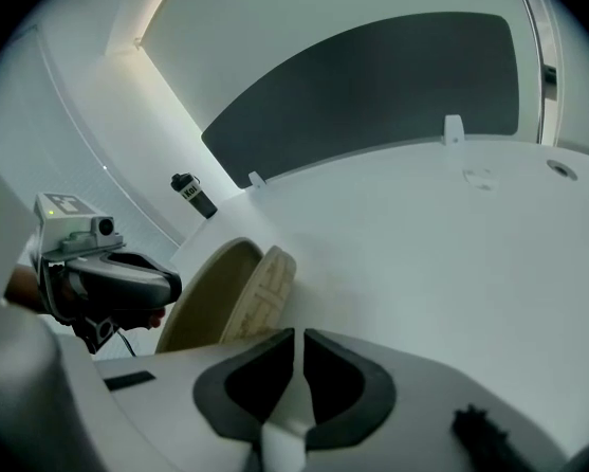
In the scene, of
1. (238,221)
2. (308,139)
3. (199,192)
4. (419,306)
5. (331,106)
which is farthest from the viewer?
(199,192)

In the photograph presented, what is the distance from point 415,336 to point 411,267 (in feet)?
0.206

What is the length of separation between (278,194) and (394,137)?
0.295 meters

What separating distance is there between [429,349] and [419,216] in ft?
0.463

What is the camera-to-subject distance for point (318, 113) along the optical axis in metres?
0.300

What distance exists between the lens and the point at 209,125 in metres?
0.403

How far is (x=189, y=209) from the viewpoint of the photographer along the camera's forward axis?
63.0cm

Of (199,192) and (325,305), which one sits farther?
(199,192)

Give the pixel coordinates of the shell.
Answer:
[207, 295]

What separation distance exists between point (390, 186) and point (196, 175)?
743 mm

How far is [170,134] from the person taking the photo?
0.535m

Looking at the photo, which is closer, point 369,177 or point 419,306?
point 419,306

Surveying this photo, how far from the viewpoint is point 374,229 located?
0.587 ft

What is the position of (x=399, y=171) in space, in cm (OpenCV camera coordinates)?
(17.2, -10.9, 22.8)

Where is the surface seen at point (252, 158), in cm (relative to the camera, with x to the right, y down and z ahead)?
(-12.8, -23.4, 45.4)

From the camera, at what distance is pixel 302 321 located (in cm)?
14.6

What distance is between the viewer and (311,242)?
21.8cm

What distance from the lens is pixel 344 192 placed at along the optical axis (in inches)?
10.34
